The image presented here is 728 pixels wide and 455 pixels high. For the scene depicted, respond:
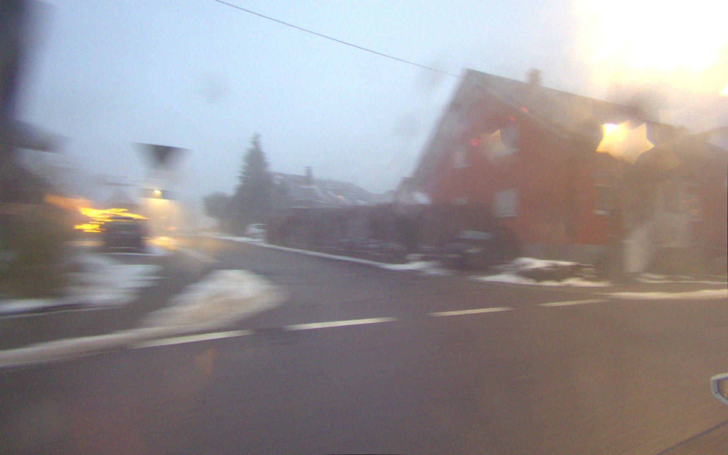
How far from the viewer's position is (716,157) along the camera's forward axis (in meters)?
17.0

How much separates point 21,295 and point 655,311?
10955 mm

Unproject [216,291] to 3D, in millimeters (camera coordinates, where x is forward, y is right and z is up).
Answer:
(6168, -2482, -974)

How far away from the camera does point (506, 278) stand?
10.9 metres

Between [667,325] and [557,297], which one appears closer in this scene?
[667,325]

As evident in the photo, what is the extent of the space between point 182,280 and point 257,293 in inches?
79.2

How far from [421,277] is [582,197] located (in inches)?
347

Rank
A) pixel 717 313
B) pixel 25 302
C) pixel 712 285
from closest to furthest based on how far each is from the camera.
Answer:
1. pixel 25 302
2. pixel 717 313
3. pixel 712 285

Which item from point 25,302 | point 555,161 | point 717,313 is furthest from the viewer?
point 555,161

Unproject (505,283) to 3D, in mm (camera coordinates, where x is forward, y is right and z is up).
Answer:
(10175, 3794, -1391)

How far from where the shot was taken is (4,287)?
5.71m

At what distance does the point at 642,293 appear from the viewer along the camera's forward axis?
9.16 meters

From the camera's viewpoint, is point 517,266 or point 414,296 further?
point 517,266

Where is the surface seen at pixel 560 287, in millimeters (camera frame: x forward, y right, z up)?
(9801, 5084, -1459)

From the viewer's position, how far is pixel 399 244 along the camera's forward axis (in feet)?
45.7

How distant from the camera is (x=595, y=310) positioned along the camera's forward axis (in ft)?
23.4

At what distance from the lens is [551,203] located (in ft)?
49.0

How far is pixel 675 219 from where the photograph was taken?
48.4 ft

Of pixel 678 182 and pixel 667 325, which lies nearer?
pixel 667 325

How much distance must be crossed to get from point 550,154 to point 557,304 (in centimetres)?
943

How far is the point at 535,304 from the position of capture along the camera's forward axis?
7.43 meters

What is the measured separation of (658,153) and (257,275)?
59.0ft

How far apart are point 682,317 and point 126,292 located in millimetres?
9916
